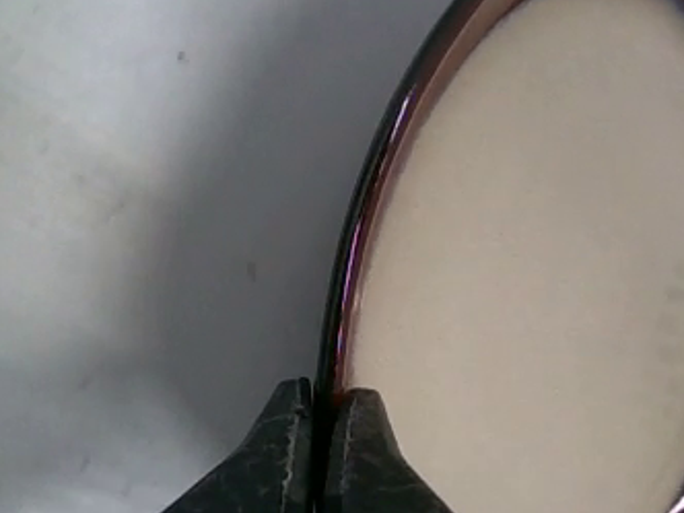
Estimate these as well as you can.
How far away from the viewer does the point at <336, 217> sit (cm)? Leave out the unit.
19

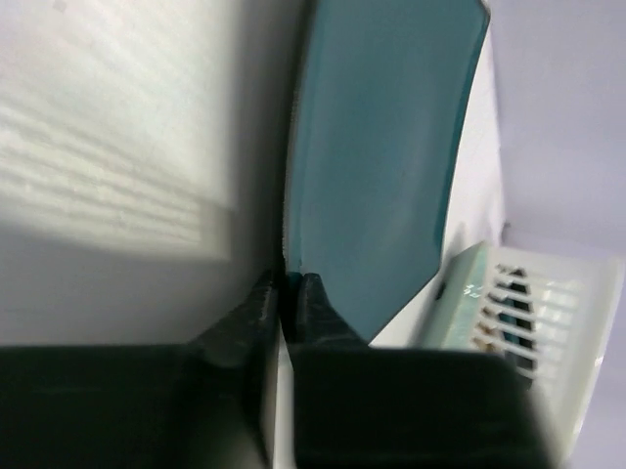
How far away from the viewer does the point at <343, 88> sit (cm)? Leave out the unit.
15

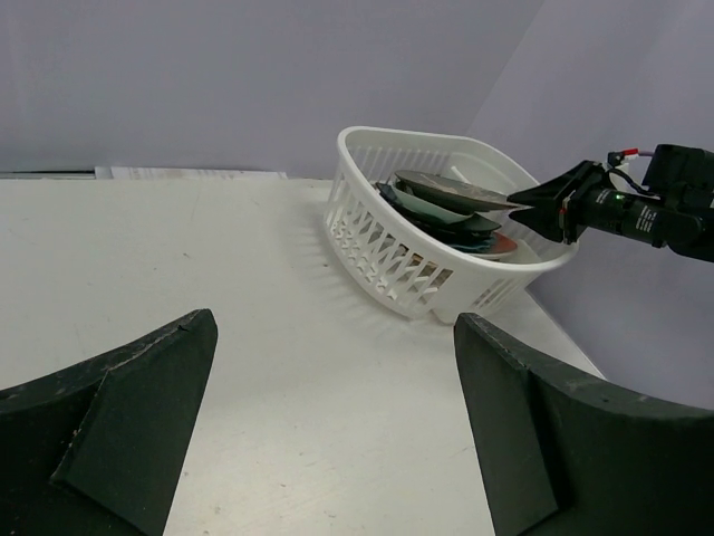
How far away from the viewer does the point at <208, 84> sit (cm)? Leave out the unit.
66

